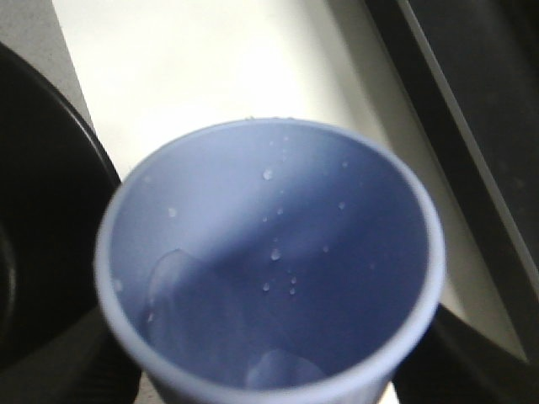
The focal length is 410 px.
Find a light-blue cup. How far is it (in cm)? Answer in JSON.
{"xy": [270, 260], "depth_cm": 15.1}
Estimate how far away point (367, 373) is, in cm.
6.9
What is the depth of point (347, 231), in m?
0.129
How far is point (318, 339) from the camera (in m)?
0.155
